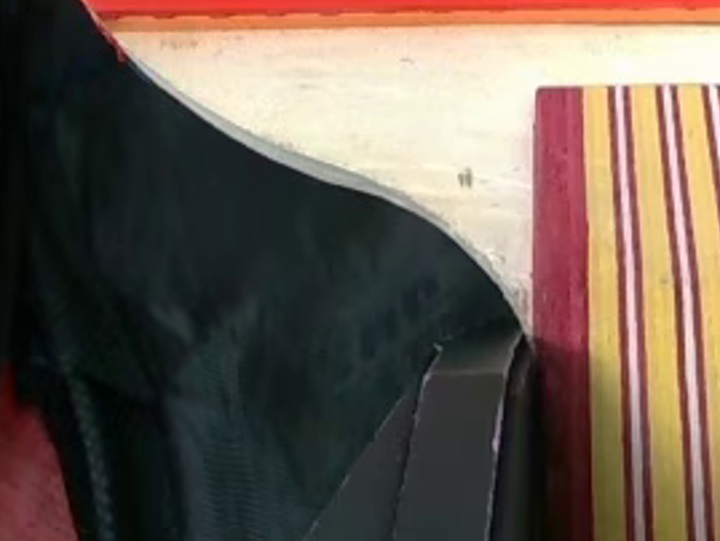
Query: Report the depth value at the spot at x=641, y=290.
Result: About 8.6 cm.
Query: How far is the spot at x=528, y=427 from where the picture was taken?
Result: About 7.8 cm.
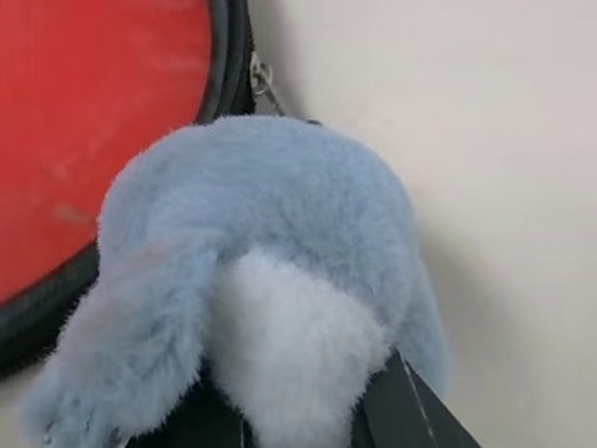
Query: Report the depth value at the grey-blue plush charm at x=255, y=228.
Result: About 7.6 cm.
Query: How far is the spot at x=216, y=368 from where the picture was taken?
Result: About 6.7 cm.
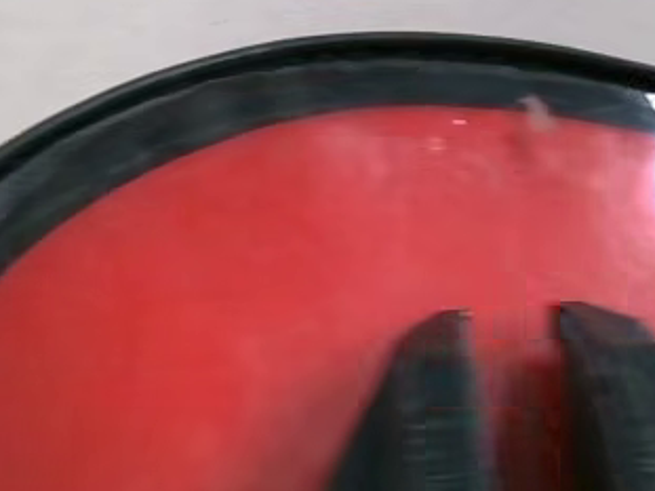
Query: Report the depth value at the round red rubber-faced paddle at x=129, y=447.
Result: About 9.8 cm.
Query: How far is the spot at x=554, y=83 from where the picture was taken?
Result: About 14.1 cm.
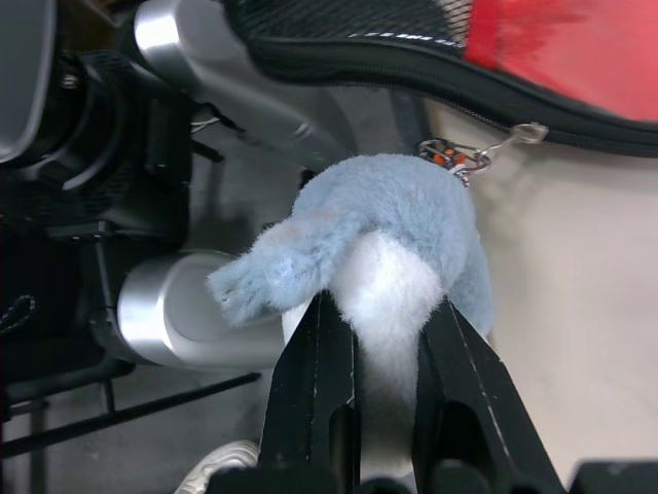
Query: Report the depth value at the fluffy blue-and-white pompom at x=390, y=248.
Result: About 7.4 cm.
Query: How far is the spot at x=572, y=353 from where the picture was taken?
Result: About 15.6 cm.
